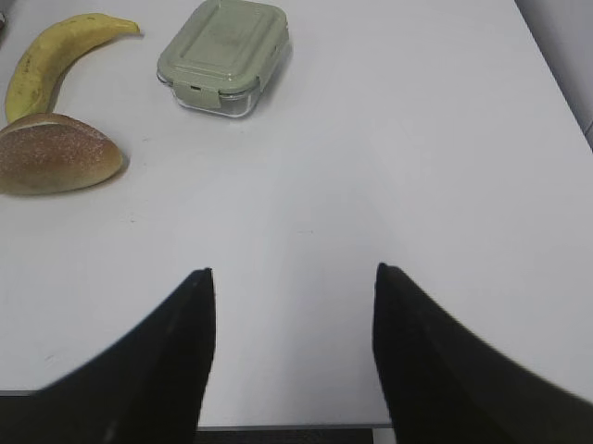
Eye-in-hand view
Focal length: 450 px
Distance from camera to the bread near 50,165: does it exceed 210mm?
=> yes
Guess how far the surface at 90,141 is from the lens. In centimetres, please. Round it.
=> 39cm
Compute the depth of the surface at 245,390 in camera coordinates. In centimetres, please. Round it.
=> 32cm
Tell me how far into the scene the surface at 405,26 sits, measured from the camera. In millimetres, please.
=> 559mm
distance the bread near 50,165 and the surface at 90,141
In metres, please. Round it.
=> 0.04m
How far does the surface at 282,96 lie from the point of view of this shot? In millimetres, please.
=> 488mm
